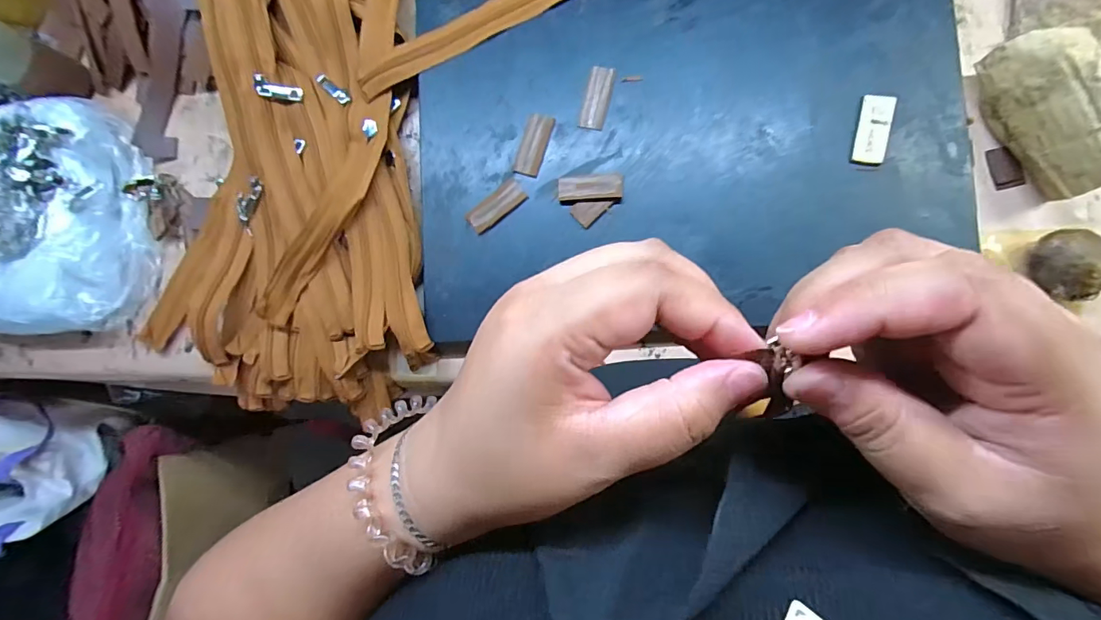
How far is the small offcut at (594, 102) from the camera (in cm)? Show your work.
Endpoints: (604, 66), (588, 129)
Physical size ≈ 5.0 cm
Size in the image = sqrt((604 - 588)^2 + (129 - 66)^2) = 65 px
Focal length ≈ 480 px
Distance = focal length * physical size / size in the image = 480 * 5.0 / 65 = 36.9 cm
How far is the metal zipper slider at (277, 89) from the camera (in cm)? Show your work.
Endpoints: (252, 82), (302, 100)
Physical size ≈ 4.5 cm
Size in the image = sqrt((302 - 252)^2 + (100 - 82)^2) = 53 px
Distance = focal length * physical size / size in the image = 480 * 4.5 / 53 = 40.8 cm
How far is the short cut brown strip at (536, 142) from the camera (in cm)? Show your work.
Endpoints: (543, 115), (523, 175)
Physical size ≈ 5.0 cm
Size in the image = sqrt((543 - 523)^2 + (175 - 115)^2) = 63 px
Distance = focal length * physical size / size in the image = 480 * 5.0 / 63 = 38.1 cm
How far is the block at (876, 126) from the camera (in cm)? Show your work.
Endpoints: (881, 95), (866, 165)
Physical size ≈ 5.1 cm
Size in the image = sqrt((881 - 866)^2 + (165 - 95)^2) = 72 px
Distance = focal length * physical size / size in the image = 480 * 5.1 / 72 = 34.0 cm
